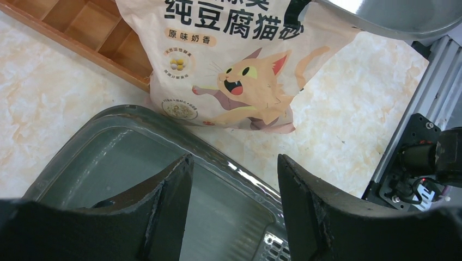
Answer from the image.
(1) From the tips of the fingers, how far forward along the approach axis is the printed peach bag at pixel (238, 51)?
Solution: approximately 13.0cm
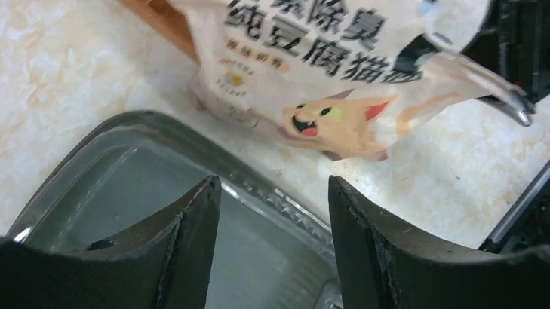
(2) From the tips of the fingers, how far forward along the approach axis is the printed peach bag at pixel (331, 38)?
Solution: approximately 10.8cm
